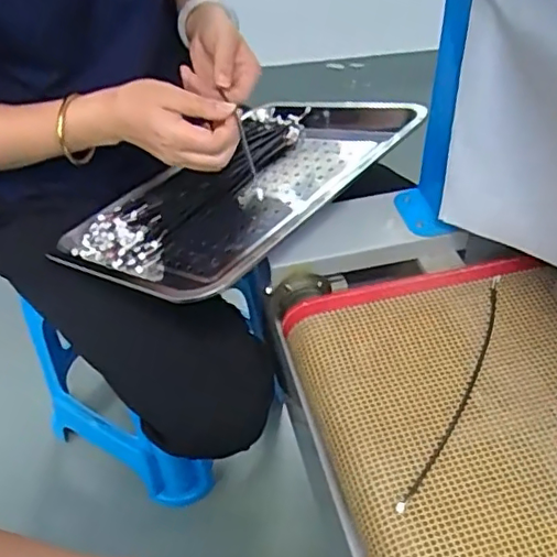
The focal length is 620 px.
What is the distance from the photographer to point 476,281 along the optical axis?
608mm

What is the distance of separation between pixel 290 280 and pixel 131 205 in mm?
222

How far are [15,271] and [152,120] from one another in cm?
28.9

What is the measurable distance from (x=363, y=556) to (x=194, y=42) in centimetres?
60.0

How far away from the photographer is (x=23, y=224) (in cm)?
72.6

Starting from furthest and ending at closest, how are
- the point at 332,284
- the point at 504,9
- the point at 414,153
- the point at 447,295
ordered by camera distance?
the point at 414,153
the point at 332,284
the point at 447,295
the point at 504,9

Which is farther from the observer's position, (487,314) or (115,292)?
(115,292)

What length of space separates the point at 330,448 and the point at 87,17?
0.579 m

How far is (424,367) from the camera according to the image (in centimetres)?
53.6

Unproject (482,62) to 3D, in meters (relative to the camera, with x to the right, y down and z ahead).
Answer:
(0.170, -0.178, 0.532)

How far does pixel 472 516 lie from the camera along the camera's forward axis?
0.433m

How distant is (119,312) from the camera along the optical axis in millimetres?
677

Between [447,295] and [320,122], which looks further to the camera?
[320,122]

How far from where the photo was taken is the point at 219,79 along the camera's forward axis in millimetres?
703

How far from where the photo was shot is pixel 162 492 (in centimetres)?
106.8

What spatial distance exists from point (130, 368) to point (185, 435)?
0.095 metres

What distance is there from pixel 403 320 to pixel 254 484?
0.684 metres

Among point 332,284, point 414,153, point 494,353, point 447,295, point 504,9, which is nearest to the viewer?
point 504,9

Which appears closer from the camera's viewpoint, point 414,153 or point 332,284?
point 332,284

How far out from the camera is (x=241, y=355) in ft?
2.215

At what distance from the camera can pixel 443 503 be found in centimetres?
44.2

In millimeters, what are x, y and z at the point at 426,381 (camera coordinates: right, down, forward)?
(129, 90, 528)

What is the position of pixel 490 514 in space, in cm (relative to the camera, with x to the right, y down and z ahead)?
(15.5, 17.2, 43.2)
